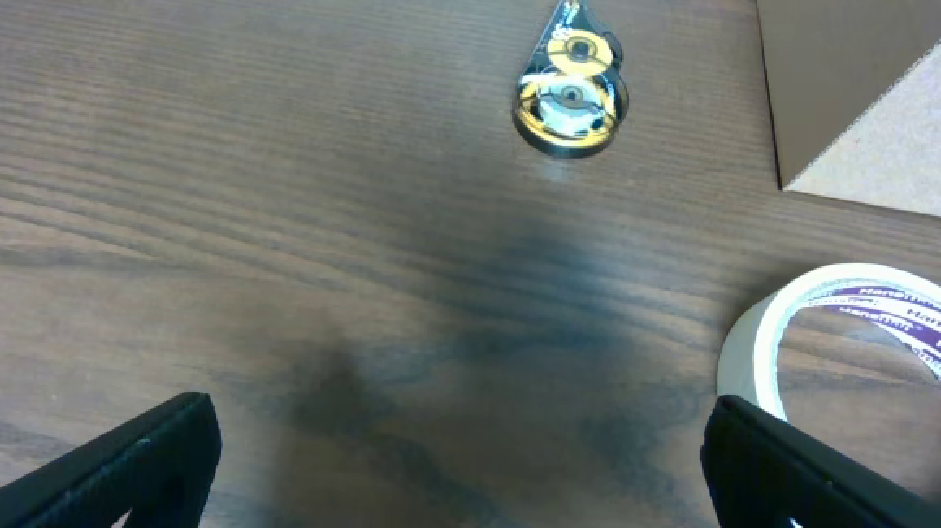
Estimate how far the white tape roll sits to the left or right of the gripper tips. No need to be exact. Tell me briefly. Measured left/right from the fingertips, the white tape roll sits 141mm to the right.
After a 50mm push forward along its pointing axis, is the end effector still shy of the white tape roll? yes
